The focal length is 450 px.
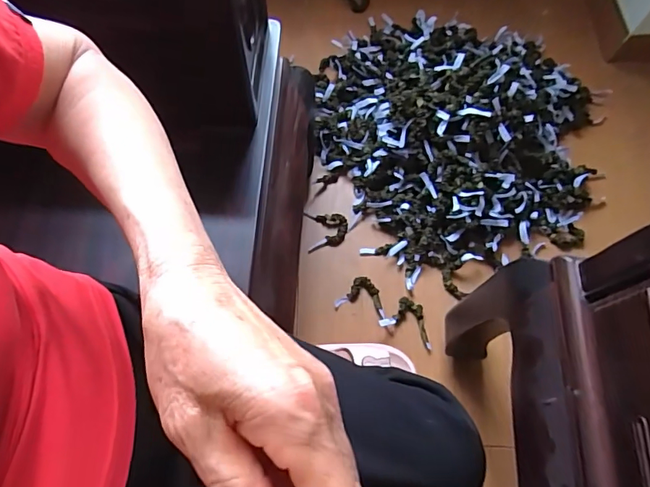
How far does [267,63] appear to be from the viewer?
64.6 centimetres

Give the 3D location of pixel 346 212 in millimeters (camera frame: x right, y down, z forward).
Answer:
(45, -70, 1004)

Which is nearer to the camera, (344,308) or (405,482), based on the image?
(405,482)

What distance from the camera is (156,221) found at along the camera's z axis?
210 mm

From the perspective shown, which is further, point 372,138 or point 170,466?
point 372,138

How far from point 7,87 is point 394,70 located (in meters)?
0.924

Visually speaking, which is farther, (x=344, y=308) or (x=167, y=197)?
(x=344, y=308)

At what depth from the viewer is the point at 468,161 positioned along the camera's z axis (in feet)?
2.992

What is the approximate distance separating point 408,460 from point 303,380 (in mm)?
288

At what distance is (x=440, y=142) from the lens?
91.9cm

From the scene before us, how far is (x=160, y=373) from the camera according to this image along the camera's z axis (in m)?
0.173

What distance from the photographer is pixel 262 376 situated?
0.164 m

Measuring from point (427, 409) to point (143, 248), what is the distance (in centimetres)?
34.2

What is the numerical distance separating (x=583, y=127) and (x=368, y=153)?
491mm

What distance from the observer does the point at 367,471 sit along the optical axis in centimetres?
39.8

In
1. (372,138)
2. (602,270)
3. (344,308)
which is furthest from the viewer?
(372,138)

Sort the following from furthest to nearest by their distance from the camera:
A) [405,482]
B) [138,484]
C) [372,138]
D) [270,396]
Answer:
[372,138], [405,482], [138,484], [270,396]

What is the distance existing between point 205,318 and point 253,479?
0.063 meters

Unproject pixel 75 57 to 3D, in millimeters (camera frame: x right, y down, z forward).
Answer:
(-157, -117, 264)

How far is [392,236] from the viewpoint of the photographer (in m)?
0.968

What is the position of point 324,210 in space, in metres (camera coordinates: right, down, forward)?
(-0.005, -0.077, 1.017)

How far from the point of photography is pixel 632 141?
1.156m

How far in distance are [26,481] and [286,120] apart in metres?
0.594
